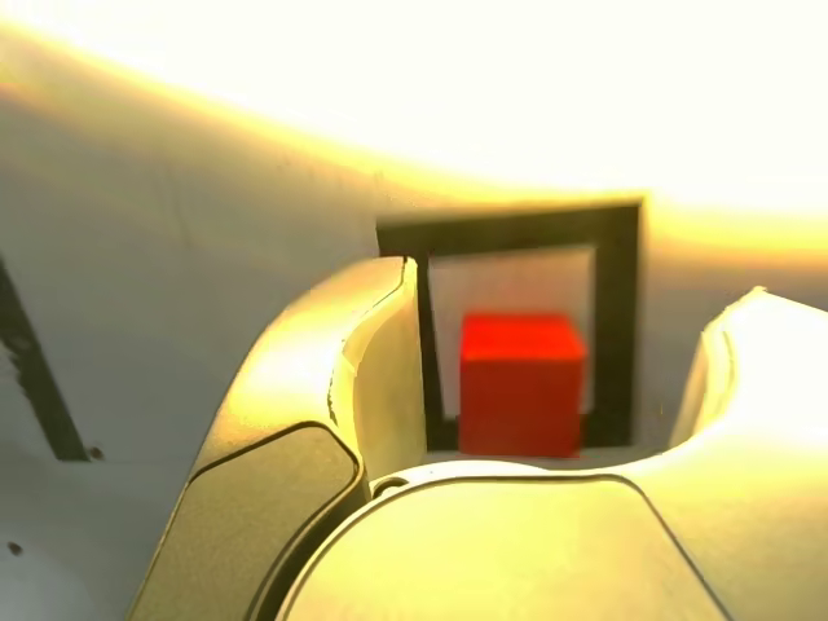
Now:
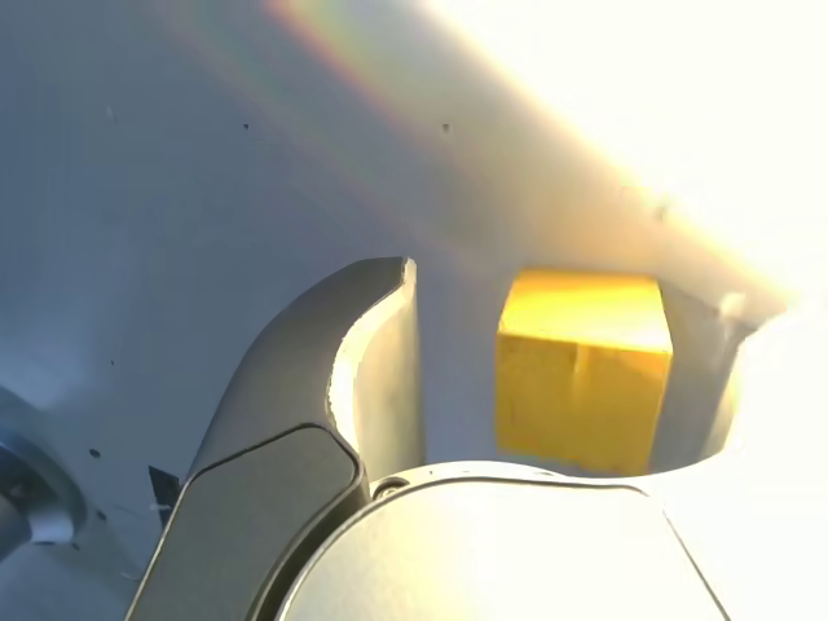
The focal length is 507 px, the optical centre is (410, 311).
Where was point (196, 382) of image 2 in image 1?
out of view
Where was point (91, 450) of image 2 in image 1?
out of view
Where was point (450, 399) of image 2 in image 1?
out of view
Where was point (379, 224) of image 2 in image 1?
out of view
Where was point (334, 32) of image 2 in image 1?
out of view
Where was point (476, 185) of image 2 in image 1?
out of view
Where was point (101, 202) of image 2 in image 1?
out of view
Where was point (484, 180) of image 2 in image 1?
out of view
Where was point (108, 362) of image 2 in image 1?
out of view
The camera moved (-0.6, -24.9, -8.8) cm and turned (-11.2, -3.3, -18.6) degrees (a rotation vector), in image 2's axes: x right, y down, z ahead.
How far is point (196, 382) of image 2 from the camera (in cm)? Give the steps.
Match in image 1: out of view, so can't triangulate
Estimated depth ~ 23.9 cm
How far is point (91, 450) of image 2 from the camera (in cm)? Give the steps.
Match in image 1: out of view, so can't triangulate
Estimated depth ~ 30.3 cm
